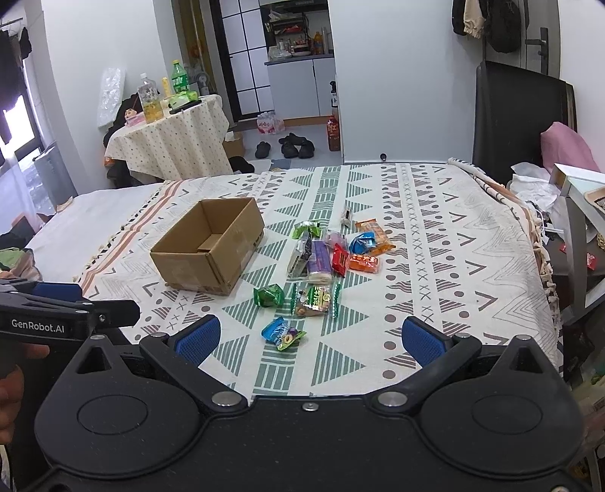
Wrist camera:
Compute the depth of the point at (381,33) in camera coordinates.
Answer: Around 122 cm.
What's the distance from my viewpoint to the point at (211,446)?
Answer: Somewhere near 4 cm.
How far is the point at (241,69) to the point at (276,179)?
Answer: roughly 296 cm
Is the point at (199,123) out past 160 cm from the camera? Write 1 for yes and 0 for no.
Answer: 0
The point at (276,179) vs the point at (475,280): is the first one farther from the camera? Write 1 for yes and 0 for no.
Answer: 1
